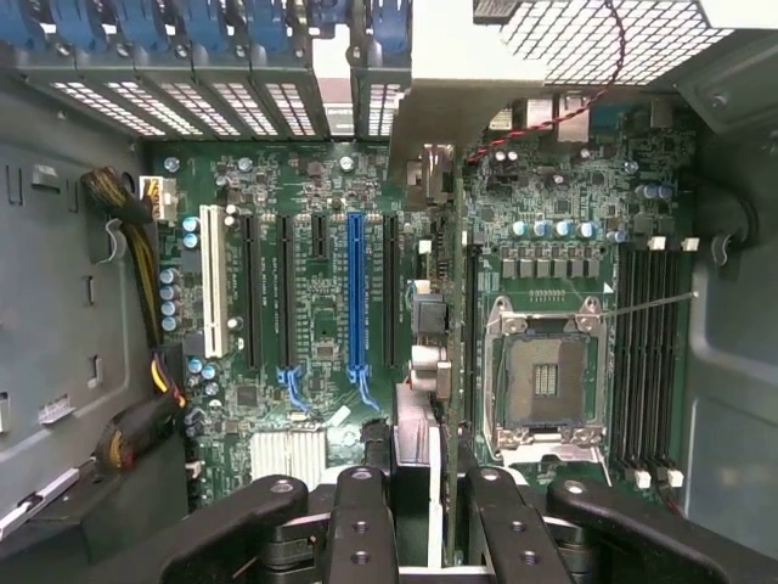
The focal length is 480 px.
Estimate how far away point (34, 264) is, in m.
0.187
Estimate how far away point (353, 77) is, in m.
0.180
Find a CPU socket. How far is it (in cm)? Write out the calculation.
Location: (542, 371)
Endpoints: (545, 313), (545, 456)
Span in the image = 456 - 313 = 143 px
Real span ≈ 8.7 cm
Distance = focal length × real span / span in the image = 480 × 8.7 / 143 = 29.2 cm
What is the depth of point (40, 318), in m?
0.190
